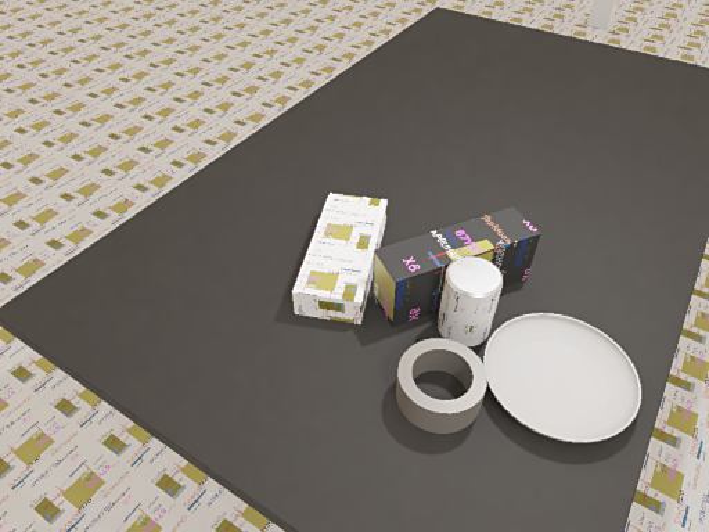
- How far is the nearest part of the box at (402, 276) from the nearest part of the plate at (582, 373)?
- 7.3 cm
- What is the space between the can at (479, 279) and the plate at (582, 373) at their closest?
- 0.9 cm
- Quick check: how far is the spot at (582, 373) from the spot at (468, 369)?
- 16.4 cm
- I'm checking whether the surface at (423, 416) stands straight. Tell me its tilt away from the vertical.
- 0 deg
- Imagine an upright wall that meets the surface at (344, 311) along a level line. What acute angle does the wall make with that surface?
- 0 deg
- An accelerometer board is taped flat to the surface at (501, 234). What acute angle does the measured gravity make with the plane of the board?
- 90 deg
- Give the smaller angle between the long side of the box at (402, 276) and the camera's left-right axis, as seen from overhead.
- 24 deg
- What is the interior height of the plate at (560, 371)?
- 2.2 cm
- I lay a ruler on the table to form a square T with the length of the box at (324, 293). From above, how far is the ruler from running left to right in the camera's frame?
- 11 deg
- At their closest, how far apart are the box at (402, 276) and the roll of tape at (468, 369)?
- 6.8 cm
